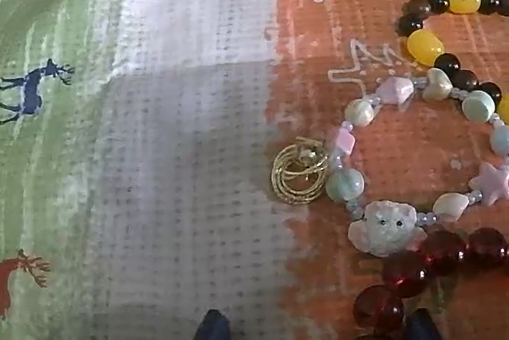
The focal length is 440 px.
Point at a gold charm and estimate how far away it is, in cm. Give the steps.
Position in the image: (302, 163)
Edge pixels: (272, 165), (326, 176)
Span in the image = sqrt((326 - 272)^2 + (176 - 165)^2) = 55 px
Actual span: about 1.7 cm
Distance = focal length * actual span / span in the image = 440 * 1.7 / 55 = 13.6 cm
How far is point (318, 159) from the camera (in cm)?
13.9
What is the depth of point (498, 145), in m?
0.137
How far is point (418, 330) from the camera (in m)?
0.102
